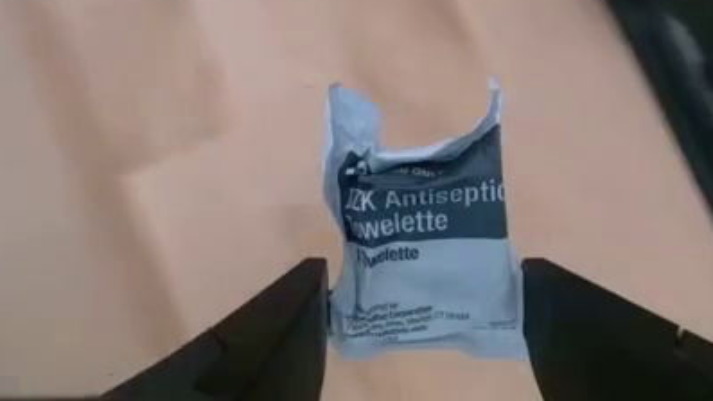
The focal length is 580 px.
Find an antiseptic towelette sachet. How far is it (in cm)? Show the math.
Pixel: (424, 247)
Edges: (337, 225), (504, 219)
Span in pixels = sqrt((504 - 337)**2 + (225 - 219)**2) = 167 px
True span ~ 3.0 cm
Distance = focal length * true span / span in pixels = 580 * 3.0 / 167 = 10.4 cm
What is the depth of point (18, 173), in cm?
20.4
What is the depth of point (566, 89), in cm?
23.0
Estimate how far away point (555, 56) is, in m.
0.231
